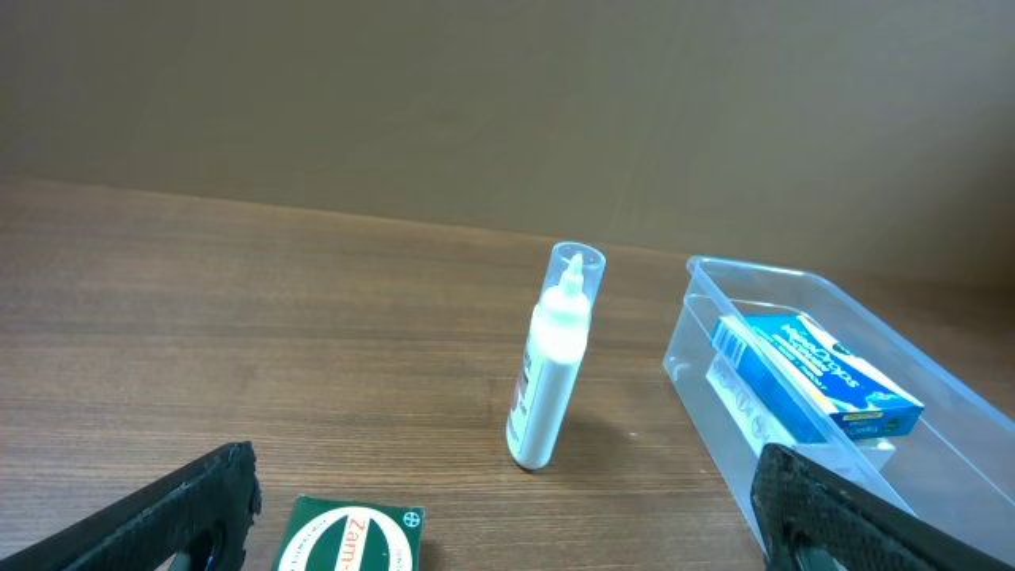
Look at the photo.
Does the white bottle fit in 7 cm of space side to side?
Yep.
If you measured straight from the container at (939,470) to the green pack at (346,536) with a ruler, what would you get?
34.6 cm.
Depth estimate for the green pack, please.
22.7 cm.
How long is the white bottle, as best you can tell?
13.9 cm.
